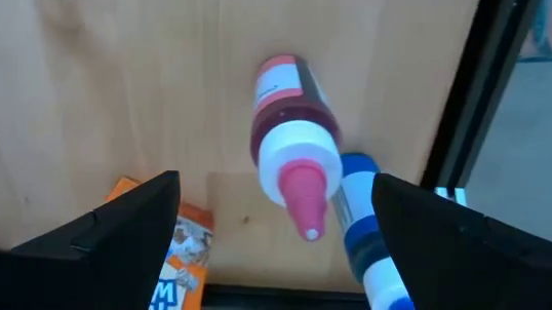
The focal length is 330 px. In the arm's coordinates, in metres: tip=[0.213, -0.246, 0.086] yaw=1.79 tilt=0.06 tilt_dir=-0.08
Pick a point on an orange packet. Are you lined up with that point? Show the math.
Orange packet: pixel (181, 285)
Going straight down, the gripper lands at: (274, 186)
Gap right in the picture ≈ -0.045 m
Gap up in the picture ≈ -0.088 m
Picture right, in the arm's axes = (cos(yaw), sin(yaw)) = (cos(1.79), sin(1.79)) = (-0.217, 0.976)
Picture up, in the arm's axes = (-sin(yaw), cos(yaw)) = (-0.976, -0.217)
Move = gap right · picture right + gap up · picture up = -0.045 · (-0.217, 0.976) + (-0.088) · (-0.976, -0.217) = (0.096, -0.025) m
Goal = tip + move = (0.213, -0.246) + (0.096, -0.025) = (0.309, -0.271) m
Distance to move = √(0.096² + (-0.025)²) = 0.099 m
Lined up (within 0.02 m)? 0.099 ≥ 0.02, so no
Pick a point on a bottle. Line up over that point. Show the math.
Bottle: pixel (294, 137)
Going straight down, the gripper lands at: (274, 186)
Gap right in the picture ≈ 0.007 m
Gap up in the picture ≈ 0.016 m
Picture right, in the arm's axes = (cos(yaw), sin(yaw)) = (cos(1.79), sin(1.79)) = (-0.217, 0.976)
Picture up, in the arm's axes = (-sin(yaw), cos(yaw)) = (-0.976, -0.217)
Move = gap right · picture right + gap up · picture up = 0.007 · (-0.217, 0.976) + 0.016 · (-0.976, -0.217) = (-0.017, 0.003) m
Goal = tip + move = (0.213, -0.246) + (-0.017, 0.003) = (0.196, -0.243) m
Distance to move = √((-0.017)² + 0.003²) = 0.017 m
Lined up already (within 0.02 m)? 0.017 < 0.02, so yes
